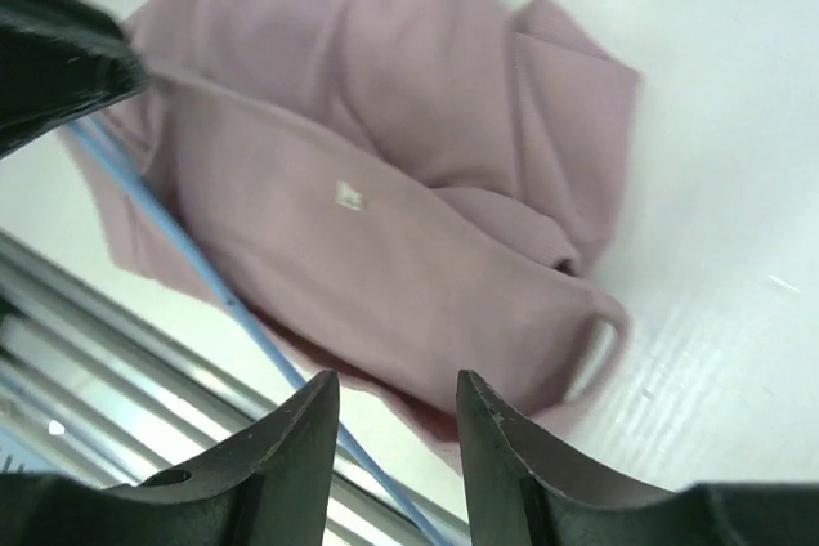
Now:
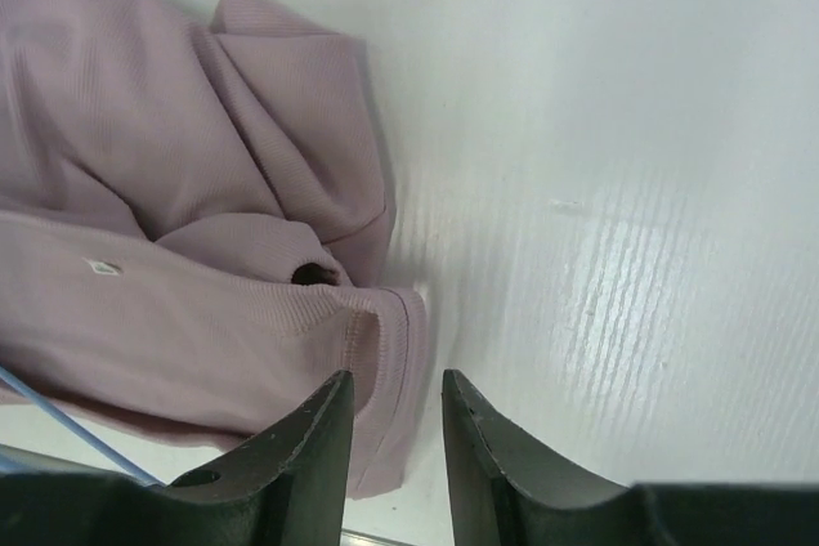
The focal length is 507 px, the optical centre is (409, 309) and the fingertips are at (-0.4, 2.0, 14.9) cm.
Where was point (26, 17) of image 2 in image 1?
out of view
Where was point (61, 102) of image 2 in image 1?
[361, 48]
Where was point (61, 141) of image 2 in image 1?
[342, 79]
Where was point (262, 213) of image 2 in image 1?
[516, 199]
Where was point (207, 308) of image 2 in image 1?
[443, 266]
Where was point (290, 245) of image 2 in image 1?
[544, 236]
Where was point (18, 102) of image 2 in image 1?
[329, 36]
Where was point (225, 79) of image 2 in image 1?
[514, 73]
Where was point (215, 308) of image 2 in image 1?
[452, 269]
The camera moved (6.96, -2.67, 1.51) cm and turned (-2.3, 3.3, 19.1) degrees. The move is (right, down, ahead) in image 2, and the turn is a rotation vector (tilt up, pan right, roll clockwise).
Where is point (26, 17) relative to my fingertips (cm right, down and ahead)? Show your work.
Same point in image 1: out of view, so can't triangulate
Depth: about 19.8 cm
Right of the camera: about -15.2 cm
Down from the camera: about -11.6 cm
Offset = (right, down, depth) - fingertips = (-15.2, -11.6, 19.8) - (-0.4, 2.0, 14.9) = (-14.8, -13.6, 4.9) cm
Between the fingers? no
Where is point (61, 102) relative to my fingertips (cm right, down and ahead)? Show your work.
Same point in image 1: (361, 48)
Lens distortion: small
With the camera's turn undone = (361, 48) rotated by (2.3, -3.3, -19.1) degrees = (241, 55)
Disparity in x = 241 - 61 = 180 px
Pixels from centre = 241 - 409 = -168 px
Depth = (focal length * move right - pixels from centre * move ahead) / disparity = (507 * 6.96 - (-168) * 1.51) / 180 = (3528.72 - (-253.68)) / 180 = 3782.4 / 180 = 21.0 cm
Right of the camera: about -14.7 cm
Down from the camera: about -8.7 cm
Offset = (right, down, depth) - fingertips = (-14.7, -8.7, 21.0) - (-0.4, 2.0, 14.9) = (-14.3, -10.7, 6.1) cm
Between the fingers? no
